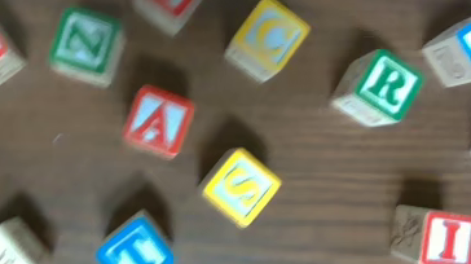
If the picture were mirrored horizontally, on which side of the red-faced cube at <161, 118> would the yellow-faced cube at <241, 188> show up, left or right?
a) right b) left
b
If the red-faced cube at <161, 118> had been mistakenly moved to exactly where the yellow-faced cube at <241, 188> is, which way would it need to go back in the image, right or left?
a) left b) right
a
